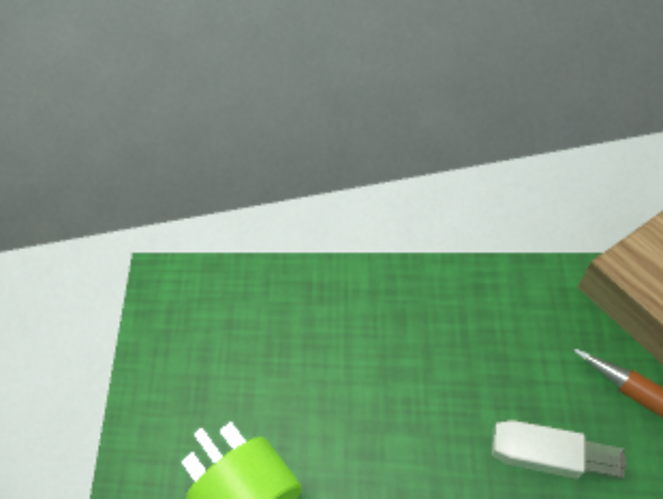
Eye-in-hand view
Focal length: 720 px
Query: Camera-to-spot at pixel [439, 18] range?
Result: 26.7 in
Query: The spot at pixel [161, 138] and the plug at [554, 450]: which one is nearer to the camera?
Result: the plug at [554, 450]
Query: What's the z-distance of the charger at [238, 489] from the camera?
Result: 11.7 in
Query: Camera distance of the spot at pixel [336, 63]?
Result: 27.6 in
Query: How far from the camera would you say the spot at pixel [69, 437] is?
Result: 13.7 in
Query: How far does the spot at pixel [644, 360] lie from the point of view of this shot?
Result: 14.1 in
